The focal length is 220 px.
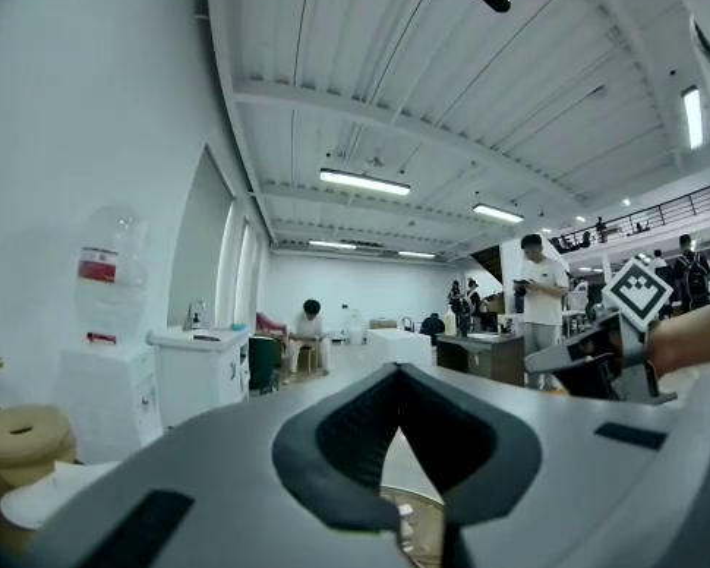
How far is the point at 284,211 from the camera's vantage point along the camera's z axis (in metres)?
4.803

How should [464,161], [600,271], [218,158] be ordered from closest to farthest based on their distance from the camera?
[218,158], [464,161], [600,271]

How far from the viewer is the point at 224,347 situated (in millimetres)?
1475

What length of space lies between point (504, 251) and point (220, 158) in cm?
639.3

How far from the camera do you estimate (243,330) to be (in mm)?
2293

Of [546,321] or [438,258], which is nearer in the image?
[546,321]

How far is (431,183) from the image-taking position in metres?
3.316

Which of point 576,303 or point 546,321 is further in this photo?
point 576,303

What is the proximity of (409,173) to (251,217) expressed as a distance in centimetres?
321.1

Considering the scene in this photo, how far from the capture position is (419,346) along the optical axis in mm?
3794

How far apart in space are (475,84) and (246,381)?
3.775 m

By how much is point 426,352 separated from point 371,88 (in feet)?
13.052

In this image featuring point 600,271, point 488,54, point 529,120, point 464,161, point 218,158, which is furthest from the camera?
point 600,271

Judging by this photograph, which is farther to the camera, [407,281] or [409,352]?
[407,281]

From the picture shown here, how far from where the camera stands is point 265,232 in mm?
5387

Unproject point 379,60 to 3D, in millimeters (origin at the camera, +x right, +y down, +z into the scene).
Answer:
(124, -1910, 1330)

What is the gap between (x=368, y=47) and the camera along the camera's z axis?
3.990ft

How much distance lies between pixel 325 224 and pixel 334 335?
9.146 feet

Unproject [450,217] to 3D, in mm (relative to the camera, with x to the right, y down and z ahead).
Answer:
(2132, -1493, 4506)

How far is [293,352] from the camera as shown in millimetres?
3311

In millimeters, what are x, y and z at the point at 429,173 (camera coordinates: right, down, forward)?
(1139, -1737, 3040)

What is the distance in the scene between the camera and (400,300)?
568.2cm

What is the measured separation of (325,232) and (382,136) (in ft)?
11.396
